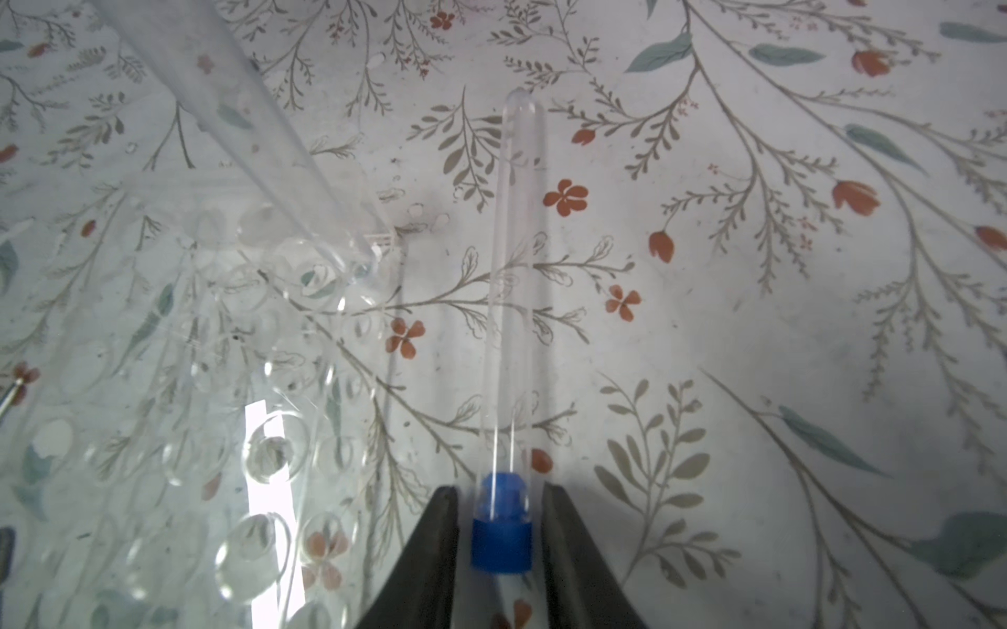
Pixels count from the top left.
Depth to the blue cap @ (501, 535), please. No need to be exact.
0.09 m
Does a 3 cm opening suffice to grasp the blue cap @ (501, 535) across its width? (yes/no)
yes
